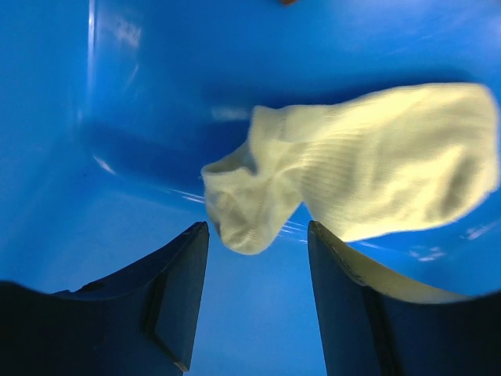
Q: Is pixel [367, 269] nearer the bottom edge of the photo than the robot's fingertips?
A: Yep.
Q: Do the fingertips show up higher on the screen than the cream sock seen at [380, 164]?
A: Nope.
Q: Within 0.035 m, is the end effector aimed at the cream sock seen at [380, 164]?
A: Nope.
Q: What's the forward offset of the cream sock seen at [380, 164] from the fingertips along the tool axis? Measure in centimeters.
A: Approximately 1.5 cm.
